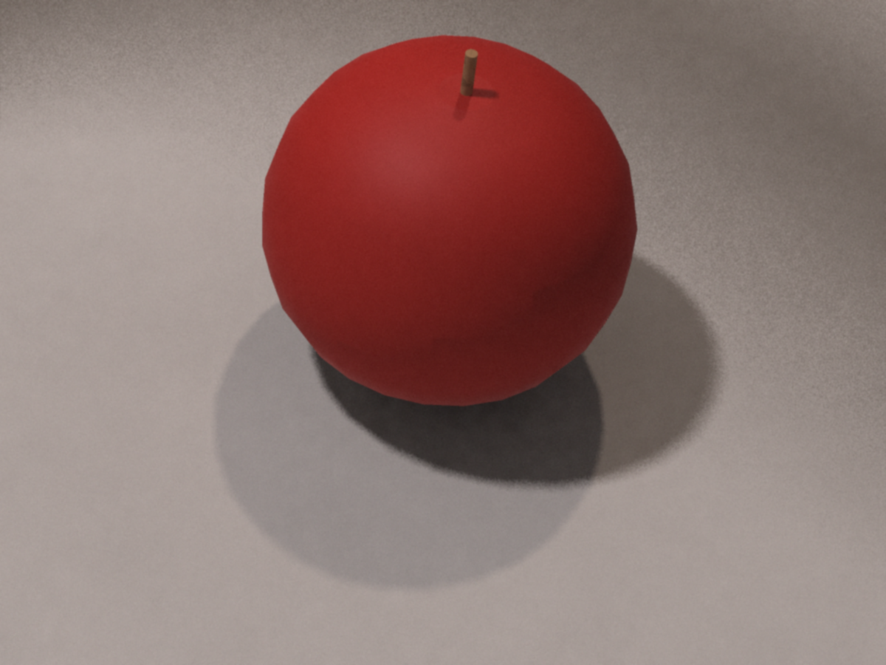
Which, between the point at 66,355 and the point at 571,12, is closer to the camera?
the point at 66,355

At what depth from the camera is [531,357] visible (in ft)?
2.32

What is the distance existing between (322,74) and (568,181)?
4.98 inches

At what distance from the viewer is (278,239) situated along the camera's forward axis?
0.71 m

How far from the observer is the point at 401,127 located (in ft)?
2.29

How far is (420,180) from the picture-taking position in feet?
2.27

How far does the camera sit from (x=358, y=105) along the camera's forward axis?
0.70m

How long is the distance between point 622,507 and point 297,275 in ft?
0.27

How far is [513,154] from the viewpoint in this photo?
69.6 centimetres

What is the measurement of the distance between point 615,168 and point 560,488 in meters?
0.07

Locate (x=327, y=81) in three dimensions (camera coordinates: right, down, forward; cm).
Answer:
(-2.4, -5.1, 72.0)

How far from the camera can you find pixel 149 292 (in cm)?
75.6

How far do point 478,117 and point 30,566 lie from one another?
0.13 meters

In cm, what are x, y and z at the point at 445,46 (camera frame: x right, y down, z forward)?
(0.1, -5.8, 71.6)

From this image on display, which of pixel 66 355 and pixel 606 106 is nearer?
pixel 66 355

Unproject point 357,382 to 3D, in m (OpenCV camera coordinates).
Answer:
(-0.018, 0.010, 0.724)

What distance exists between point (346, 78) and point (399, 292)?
0.05 m

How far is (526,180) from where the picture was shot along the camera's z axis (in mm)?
695

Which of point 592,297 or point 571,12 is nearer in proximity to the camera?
point 592,297

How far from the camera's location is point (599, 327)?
0.72 m

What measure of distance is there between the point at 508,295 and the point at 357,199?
0.04 meters
